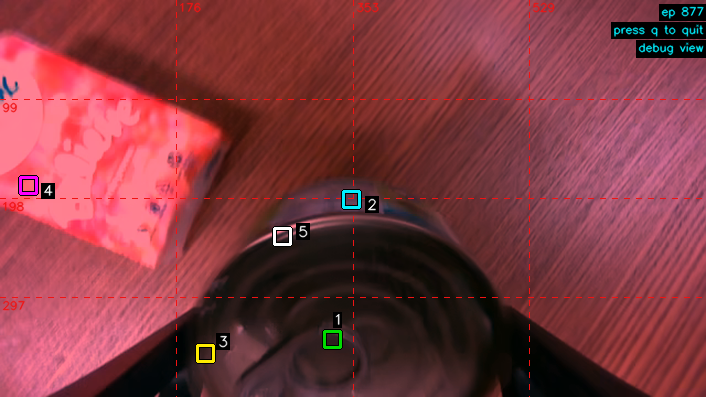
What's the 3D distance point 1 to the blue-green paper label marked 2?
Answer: ~0.030m
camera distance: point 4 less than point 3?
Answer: No
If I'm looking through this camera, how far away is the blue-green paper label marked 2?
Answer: ~0.080m
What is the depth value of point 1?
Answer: ~0.075m
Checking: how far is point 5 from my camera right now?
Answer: ~0.071m
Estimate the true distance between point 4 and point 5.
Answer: ~0.092m
